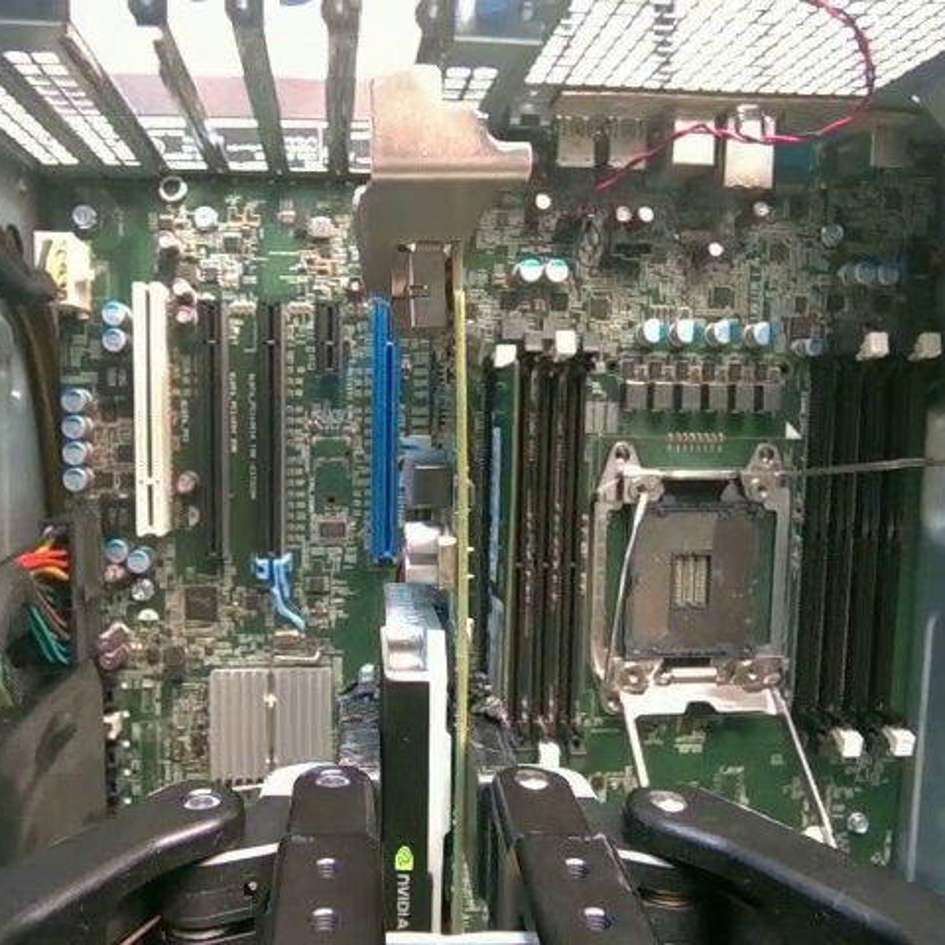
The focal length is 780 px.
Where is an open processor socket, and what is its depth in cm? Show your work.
Pixel: (695, 579)
Opposite edges: (688, 710), (692, 470)
Apparent size = √((692 − 688)² + (710 − 470)²) = 240 px
Physical size ≈ 8.9 cm
Distance from the camera = focal length × physical size ÷ apparent size = 780 × 8.9 ÷ 240 = 28.9 cm
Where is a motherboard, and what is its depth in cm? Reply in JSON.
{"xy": [286, 495], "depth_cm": 28.1}
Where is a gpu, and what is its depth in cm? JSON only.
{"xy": [416, 697], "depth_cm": 12.7}
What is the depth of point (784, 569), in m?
0.29
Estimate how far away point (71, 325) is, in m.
0.27
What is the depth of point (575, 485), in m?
0.28
